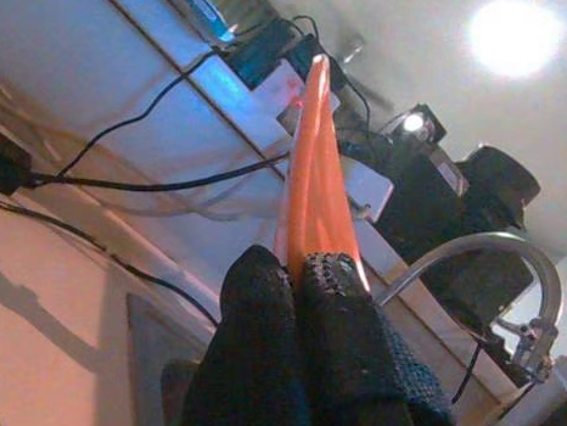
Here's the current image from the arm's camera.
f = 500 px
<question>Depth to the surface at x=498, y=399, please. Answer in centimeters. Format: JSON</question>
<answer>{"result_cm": 81.8}</answer>
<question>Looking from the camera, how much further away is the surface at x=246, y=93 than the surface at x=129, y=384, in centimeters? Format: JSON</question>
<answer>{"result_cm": 15.8}</answer>
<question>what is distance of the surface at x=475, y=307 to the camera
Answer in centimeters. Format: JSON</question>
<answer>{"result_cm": 77.2}</answer>
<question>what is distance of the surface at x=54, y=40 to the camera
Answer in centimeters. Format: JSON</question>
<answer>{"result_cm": 46.4}</answer>
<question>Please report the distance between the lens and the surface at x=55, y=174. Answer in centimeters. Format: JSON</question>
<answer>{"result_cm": 49.6}</answer>
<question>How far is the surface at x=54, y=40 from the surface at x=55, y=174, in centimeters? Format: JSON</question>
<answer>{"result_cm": 13.1}</answer>
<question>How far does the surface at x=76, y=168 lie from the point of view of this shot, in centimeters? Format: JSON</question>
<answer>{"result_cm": 49.7}</answer>
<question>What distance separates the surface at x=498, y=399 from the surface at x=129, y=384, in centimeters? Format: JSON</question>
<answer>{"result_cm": 67.9}</answer>
